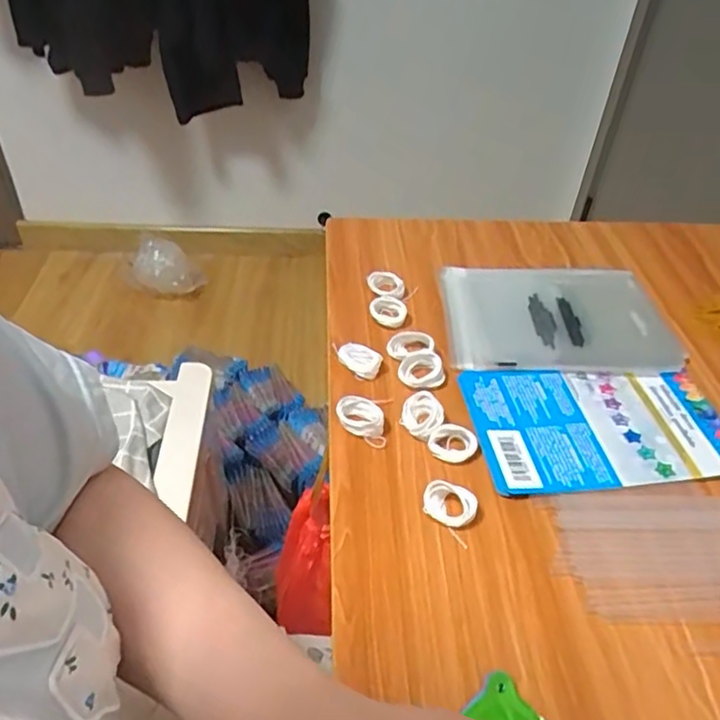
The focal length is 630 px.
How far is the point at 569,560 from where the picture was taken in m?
0.38

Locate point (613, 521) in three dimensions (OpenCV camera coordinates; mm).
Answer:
(160, 102, 397)

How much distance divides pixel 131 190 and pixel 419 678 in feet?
5.93

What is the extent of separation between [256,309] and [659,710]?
176.2cm

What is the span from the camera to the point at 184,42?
1453 millimetres

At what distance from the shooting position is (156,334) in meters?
1.88

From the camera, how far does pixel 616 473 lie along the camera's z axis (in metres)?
0.42

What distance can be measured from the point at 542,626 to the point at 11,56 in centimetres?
188.8

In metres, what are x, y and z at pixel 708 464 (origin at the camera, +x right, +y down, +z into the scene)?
(0.246, 0.074, 0.442)

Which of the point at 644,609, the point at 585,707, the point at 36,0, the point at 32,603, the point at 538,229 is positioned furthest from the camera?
the point at 36,0

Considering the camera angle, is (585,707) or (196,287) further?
(196,287)

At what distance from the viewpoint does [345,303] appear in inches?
22.38

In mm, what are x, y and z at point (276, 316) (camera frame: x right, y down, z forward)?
(-261, -135, 1971)

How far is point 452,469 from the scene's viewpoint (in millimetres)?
432

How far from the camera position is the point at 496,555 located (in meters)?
0.38

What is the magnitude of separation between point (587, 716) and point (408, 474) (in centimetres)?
16.8

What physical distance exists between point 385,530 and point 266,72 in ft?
4.57

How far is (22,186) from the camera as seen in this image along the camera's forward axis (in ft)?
6.16

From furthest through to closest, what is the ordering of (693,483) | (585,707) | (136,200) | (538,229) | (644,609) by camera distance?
(136,200) > (538,229) > (693,483) > (644,609) > (585,707)

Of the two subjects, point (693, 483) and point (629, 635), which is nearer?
point (629, 635)

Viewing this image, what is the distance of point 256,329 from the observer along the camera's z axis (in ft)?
6.47

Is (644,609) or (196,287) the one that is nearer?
(644,609)
